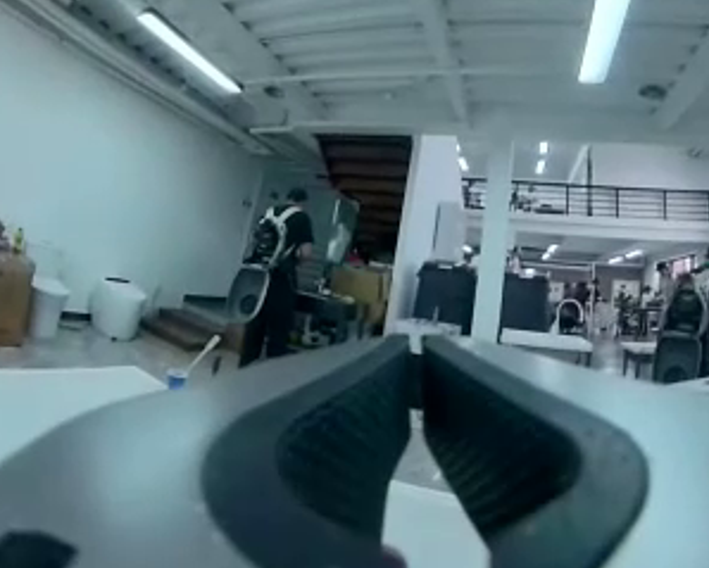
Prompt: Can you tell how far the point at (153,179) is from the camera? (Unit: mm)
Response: Roughly 3778 mm from the viewpoint.

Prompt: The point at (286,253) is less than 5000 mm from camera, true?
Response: yep

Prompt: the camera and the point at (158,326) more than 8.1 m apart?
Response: nope

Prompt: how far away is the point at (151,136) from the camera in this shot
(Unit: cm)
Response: The point at (151,136) sits about 356.0 cm away.

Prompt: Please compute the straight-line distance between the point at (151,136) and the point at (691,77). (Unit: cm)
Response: approx 515.9 cm

